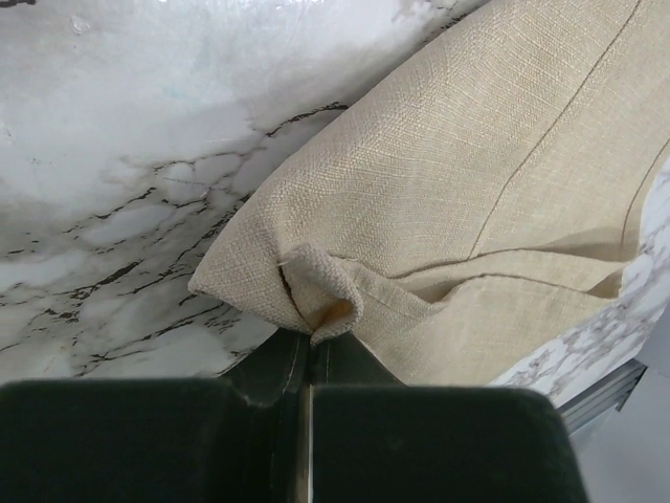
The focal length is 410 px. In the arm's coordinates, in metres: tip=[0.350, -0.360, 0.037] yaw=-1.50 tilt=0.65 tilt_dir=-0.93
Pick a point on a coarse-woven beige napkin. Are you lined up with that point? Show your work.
Coarse-woven beige napkin: pixel (456, 220)
Where the gripper would land, going straight down: (302, 289)
Gap right in the image ~ 0.075 m
Gap up in the image ~ 0.013 m
Image right, in the arm's axes = (cos(yaw), sin(yaw)) = (cos(-1.50), sin(-1.50)) = (0.071, -0.997)
Image up, in the arm's axes = (-sin(yaw), cos(yaw)) = (0.997, 0.071)
Move = gap right * image right + gap up * image up = 0.075 * (0.071, -0.997) + 0.013 * (0.997, 0.071) = (0.018, -0.074) m
Target = tip + move = (0.350, -0.360) + (0.018, -0.074) = (0.368, -0.434) m
Length of the move = sqrt(0.018**2 + (-0.074)**2) = 0.076 m
Lined up (within 0.02 m)? 0.076 >= 0.02, so no
